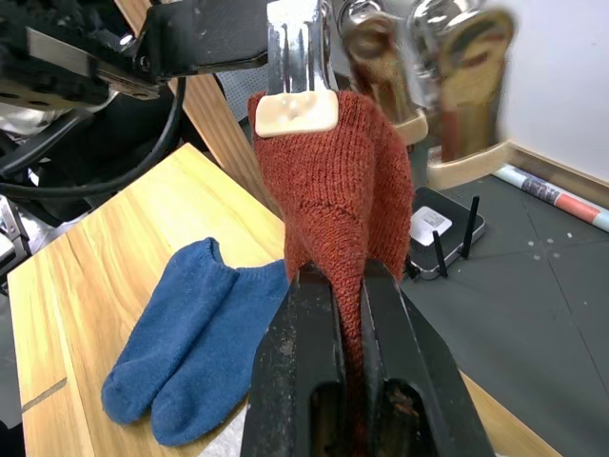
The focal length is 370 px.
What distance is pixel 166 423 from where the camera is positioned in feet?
0.872

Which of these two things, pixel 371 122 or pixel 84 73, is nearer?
pixel 371 122

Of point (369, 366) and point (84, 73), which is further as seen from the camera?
point (84, 73)

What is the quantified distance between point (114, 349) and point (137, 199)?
0.763 feet

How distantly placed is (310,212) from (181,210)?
410mm

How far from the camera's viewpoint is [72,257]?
48.0cm

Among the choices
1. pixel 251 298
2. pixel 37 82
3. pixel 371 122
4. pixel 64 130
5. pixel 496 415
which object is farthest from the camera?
pixel 64 130

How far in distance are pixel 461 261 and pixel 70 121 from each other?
1.099m

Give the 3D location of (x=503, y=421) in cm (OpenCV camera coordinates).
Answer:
(11.8, 11.6, 22.1)

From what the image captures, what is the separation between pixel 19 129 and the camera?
95.1 centimetres

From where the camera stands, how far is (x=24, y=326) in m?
0.417

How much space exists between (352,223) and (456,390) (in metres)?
0.037

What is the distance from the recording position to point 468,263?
102.5 centimetres

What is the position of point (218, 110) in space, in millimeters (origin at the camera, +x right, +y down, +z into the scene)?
(-105, -139, 442)

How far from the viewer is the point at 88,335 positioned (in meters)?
0.379

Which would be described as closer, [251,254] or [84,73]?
[84,73]

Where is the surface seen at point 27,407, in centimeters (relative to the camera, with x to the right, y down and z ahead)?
(-26.1, 16.8, 34.3)

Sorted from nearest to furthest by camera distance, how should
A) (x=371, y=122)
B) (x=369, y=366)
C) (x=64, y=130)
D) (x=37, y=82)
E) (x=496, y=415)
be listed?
(x=369, y=366)
(x=371, y=122)
(x=37, y=82)
(x=496, y=415)
(x=64, y=130)

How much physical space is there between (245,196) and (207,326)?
6.65 inches

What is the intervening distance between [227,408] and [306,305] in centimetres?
24.2

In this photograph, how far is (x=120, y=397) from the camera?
28.7 centimetres

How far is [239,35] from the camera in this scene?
142 millimetres

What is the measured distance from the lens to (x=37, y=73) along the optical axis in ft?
0.442
